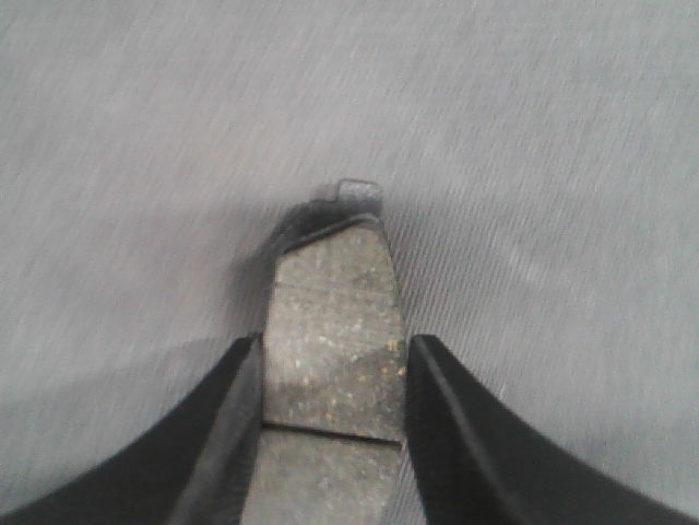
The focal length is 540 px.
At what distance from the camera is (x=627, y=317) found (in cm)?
15.9

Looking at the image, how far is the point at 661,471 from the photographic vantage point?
173mm

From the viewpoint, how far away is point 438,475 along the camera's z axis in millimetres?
92

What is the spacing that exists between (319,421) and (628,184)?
10.8 centimetres

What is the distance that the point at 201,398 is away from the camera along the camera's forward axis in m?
0.09

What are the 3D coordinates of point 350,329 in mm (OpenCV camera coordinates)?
(3, 19, 114)

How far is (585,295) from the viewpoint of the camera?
0.509 ft

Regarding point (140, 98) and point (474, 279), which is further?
point (474, 279)

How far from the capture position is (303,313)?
0.11m

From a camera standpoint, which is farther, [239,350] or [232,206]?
[232,206]

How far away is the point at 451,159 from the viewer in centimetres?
13.9

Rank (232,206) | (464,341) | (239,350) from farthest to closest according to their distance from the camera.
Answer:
1. (464,341)
2. (232,206)
3. (239,350)

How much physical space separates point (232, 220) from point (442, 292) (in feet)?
0.20

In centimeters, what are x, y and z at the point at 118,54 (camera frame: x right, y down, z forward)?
(-4.7, -4.1, 11.9)

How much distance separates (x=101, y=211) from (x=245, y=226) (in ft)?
0.11

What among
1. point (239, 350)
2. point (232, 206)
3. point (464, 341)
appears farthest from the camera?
point (464, 341)

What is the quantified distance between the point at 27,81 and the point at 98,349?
62 mm

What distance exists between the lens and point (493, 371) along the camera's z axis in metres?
0.15

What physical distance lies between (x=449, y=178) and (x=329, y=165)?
0.03 meters

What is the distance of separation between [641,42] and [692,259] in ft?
0.21

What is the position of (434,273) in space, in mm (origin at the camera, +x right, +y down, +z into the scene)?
(27, 9, 144)

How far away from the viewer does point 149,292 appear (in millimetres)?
129

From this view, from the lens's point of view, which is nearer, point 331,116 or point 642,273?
point 331,116
